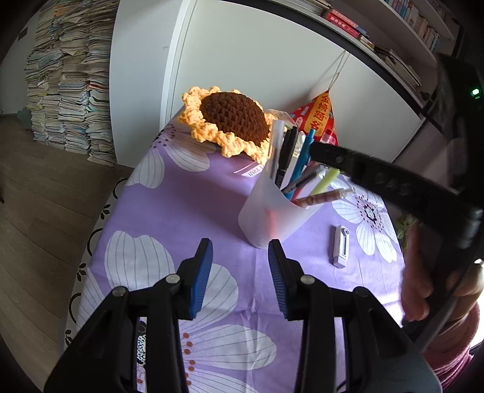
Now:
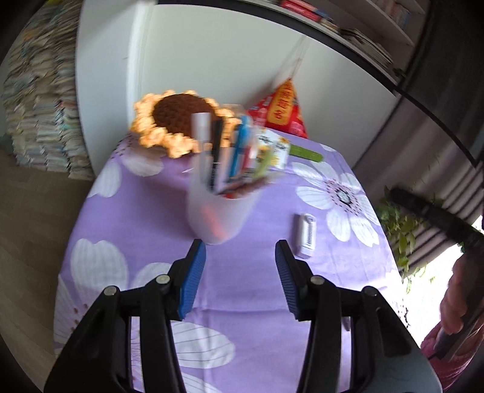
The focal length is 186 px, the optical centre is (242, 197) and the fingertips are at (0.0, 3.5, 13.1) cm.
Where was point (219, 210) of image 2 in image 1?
[283, 216]
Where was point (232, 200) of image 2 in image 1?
[301, 209]
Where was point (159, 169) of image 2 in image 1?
[207, 166]
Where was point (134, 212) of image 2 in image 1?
[180, 208]
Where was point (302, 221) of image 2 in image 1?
[339, 233]
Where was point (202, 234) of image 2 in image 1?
[256, 237]
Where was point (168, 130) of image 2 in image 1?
[219, 128]
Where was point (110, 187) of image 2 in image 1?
[153, 178]
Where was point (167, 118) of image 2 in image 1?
[219, 115]
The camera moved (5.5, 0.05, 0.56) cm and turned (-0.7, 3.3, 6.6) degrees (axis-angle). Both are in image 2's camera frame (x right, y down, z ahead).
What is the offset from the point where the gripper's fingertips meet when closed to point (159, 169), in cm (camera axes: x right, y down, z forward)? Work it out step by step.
Same point in image 1: (207, 166)
Lens distortion: too large to triangulate
Depth by eye ≈ 27.4 cm
Right of the camera ≈ -13.3 cm
Down from the camera ≈ -4.4 cm
Offset = (right, down, depth) − fingertips = (-13.3, -4.4, 27.4) − (0.0, 3.5, 13.1) = (-13.3, -7.9, 14.3) cm
If I closed now, would that point be between the fingertips? no
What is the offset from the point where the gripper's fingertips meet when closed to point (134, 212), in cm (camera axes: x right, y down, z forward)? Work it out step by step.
Same point in image 1: (180, 208)
Lens distortion: too large to triangulate
Depth by eye ≈ 21.3 cm
Right of the camera ≈ -14.3 cm
Down from the camera ≈ 2.0 cm
Offset = (right, down, depth) − fingertips = (-14.3, 2.0, 21.3) − (0.0, 3.5, 13.1) = (-14.3, -1.5, 8.2) cm
If I closed now, would that point be between the fingertips? no
